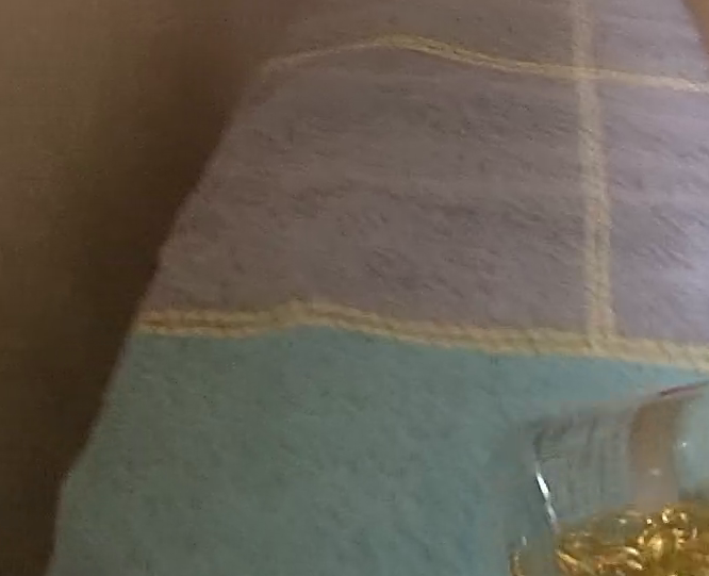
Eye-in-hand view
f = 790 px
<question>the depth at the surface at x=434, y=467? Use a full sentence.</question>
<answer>In this image, the depth of the surface at x=434, y=467 is roughly 171 millimeters.</answer>
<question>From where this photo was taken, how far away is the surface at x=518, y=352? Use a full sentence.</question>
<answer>The camera is separated from the surface at x=518, y=352 by 195 millimeters.</answer>
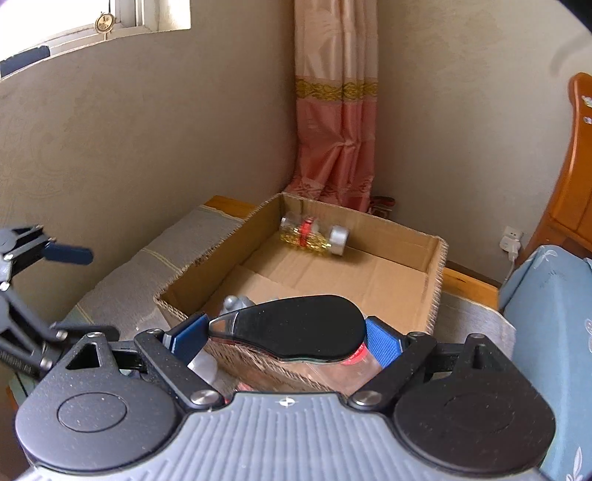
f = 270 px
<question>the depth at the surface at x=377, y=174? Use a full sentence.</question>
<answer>In this image, the depth of the surface at x=377, y=174 is roughly 1030 millimeters.</answer>
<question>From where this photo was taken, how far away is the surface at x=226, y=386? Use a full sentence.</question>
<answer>The camera is separated from the surface at x=226, y=386 by 259 millimeters.</answer>
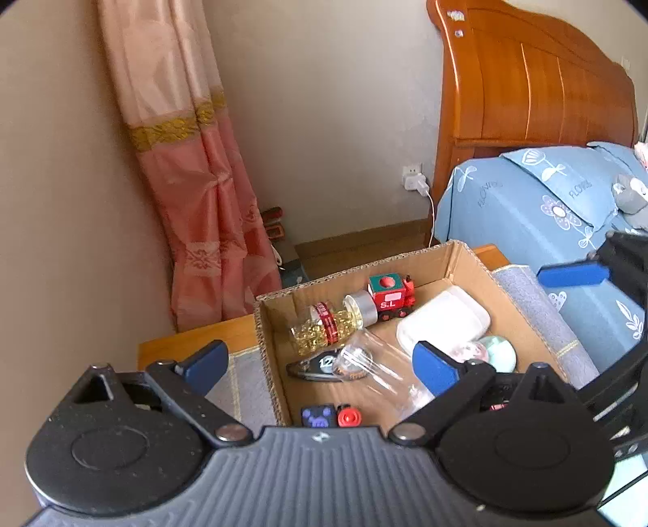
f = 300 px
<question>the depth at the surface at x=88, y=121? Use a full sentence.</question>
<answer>In this image, the depth of the surface at x=88, y=121 is roughly 355 millimeters.</answer>
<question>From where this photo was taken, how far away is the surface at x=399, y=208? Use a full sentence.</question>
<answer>The camera is separated from the surface at x=399, y=208 by 1198 millimeters.</answer>
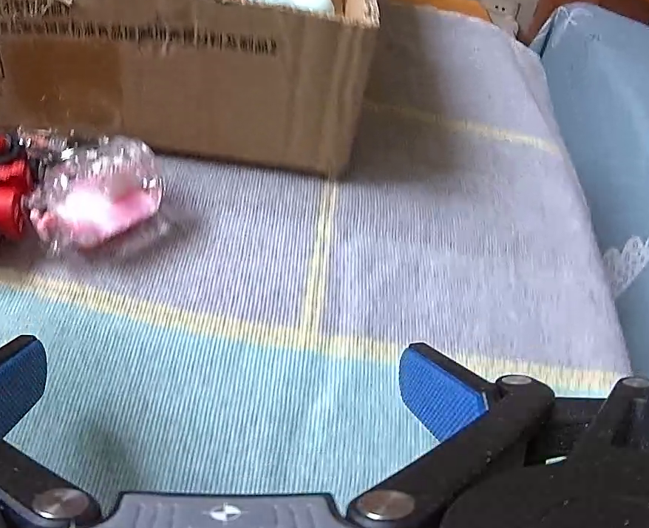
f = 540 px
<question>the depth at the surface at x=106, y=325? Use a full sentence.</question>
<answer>In this image, the depth of the surface at x=106, y=325 is roughly 176 millimeters.</answer>
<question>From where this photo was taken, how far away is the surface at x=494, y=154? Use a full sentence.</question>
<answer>The camera is separated from the surface at x=494, y=154 by 279 millimeters.</answer>
